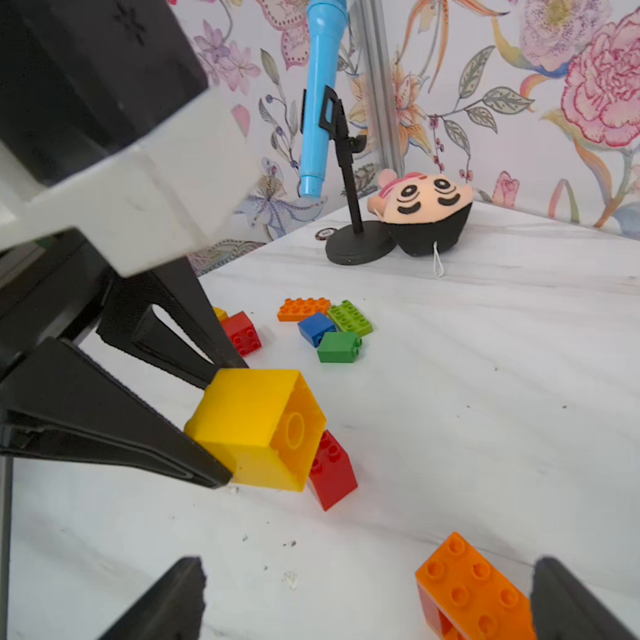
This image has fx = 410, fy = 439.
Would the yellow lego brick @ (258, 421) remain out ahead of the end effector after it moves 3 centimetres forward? Yes.
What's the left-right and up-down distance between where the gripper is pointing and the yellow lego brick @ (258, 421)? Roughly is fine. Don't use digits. Four centimetres to the left, one centimetre up.
